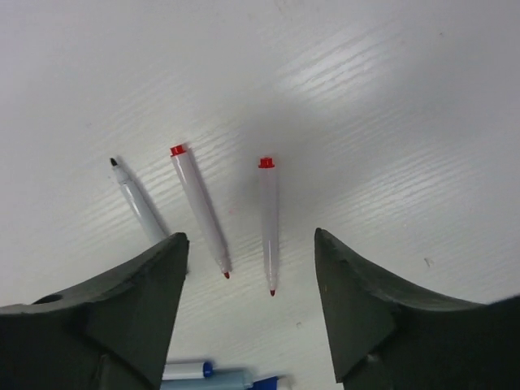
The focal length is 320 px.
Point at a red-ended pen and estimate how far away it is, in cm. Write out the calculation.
Pixel: (181, 160)
Edges: (176, 146), (228, 277)
Span in pixels = √((228 − 176)² + (277 − 146)²) = 141 px
Real span ≈ 8.8 cm
Depth = focal length × real span / span in pixels = 320 × 8.8 / 141 = 20.0 cm
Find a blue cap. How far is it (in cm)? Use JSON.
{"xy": [206, 367], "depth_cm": 22.2}
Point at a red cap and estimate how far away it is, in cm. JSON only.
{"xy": [266, 162], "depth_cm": 18.6}
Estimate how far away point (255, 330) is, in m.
0.217
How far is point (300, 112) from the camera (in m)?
0.181
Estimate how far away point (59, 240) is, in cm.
21.2
